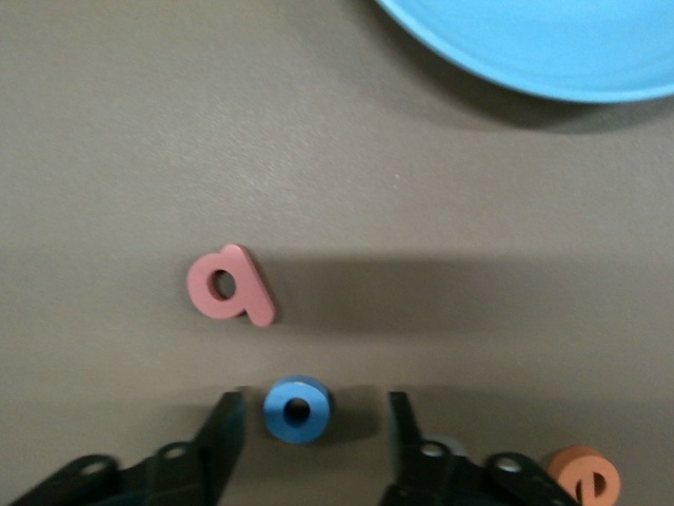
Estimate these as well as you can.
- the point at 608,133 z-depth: 157 millimetres
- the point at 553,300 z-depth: 162 millimetres
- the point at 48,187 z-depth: 152 millimetres
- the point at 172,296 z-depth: 157 millimetres
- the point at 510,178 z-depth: 157 millimetres
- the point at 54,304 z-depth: 156 millimetres
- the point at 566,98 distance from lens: 128 millimetres
